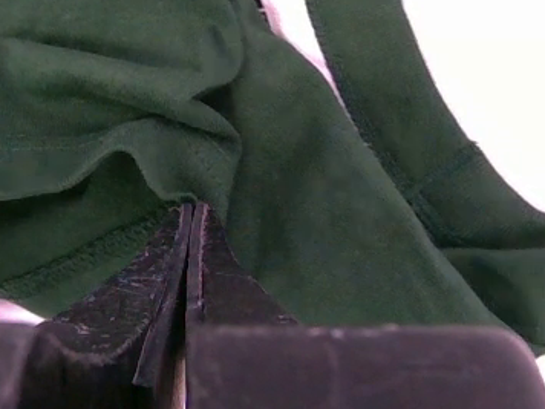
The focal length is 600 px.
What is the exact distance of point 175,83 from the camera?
0.141m

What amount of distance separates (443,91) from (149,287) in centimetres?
10.2

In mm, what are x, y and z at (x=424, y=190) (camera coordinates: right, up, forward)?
(41, 4, 167)

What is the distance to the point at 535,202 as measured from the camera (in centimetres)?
17.1

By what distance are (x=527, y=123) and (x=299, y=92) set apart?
6.1 centimetres

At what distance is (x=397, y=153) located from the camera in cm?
16.4

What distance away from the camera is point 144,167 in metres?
0.136

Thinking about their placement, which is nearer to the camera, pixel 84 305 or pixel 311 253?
pixel 84 305

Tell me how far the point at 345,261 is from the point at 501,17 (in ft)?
0.238

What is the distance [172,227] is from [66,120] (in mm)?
44

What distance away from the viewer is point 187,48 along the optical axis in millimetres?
145

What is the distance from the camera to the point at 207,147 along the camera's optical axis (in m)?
0.147

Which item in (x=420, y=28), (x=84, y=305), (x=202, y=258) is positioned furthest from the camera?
(x=420, y=28)

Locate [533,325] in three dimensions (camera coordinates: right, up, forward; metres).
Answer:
(0.067, -0.031, 0.164)

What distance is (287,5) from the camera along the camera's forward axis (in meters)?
0.154

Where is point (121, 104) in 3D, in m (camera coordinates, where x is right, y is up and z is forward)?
(-0.037, 0.024, 0.144)

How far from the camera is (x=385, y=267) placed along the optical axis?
15.3 cm

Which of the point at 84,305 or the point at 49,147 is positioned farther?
the point at 49,147

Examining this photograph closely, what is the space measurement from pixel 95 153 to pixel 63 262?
0.035 meters

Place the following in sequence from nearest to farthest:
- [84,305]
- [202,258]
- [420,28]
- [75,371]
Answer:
1. [75,371]
2. [84,305]
3. [202,258]
4. [420,28]

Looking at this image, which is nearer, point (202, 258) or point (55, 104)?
point (202, 258)

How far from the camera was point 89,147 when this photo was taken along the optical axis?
141 millimetres
